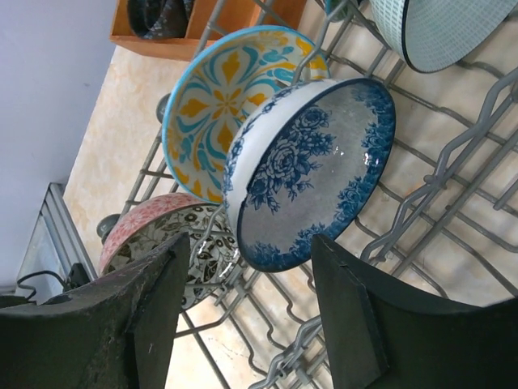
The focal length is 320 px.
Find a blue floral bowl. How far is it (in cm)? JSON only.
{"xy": [308, 156], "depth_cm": 22.0}
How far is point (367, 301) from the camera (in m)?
0.077
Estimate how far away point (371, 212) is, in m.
0.221
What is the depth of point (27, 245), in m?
0.668
